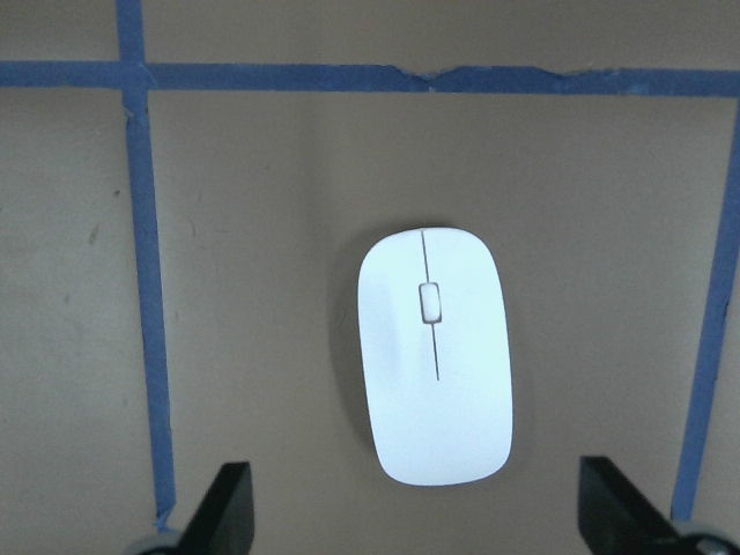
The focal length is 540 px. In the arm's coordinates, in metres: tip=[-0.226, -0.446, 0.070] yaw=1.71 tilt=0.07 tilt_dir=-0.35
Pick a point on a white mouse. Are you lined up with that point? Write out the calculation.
White mouse: at (434, 370)
Spot straight below the gripper: (406, 398)
Offset right in the picture ≈ 0.011 m
Offset up in the picture ≈ 0.012 m
Picture right, in the arm's axes = (cos(yaw), sin(yaw)) = (cos(1.71), sin(1.71)) = (-0.139, 0.990)
Picture up, in the arm's axes = (-sin(yaw), cos(yaw)) = (-0.990, -0.139)
Move = offset right × picture right + offset up × picture up = 0.011 × (-0.139, 0.990) + 0.012 × (-0.990, -0.139) = (-0.013, 0.009) m
Target = tip + move = (-0.226, -0.446) + (-0.013, 0.009) = (-0.239, -0.437) m
Distance to move = √((-0.013)² + 0.009²) = 0.016 m
Lined up (within 0.02 m)? 0.016 < 0.02, so yes
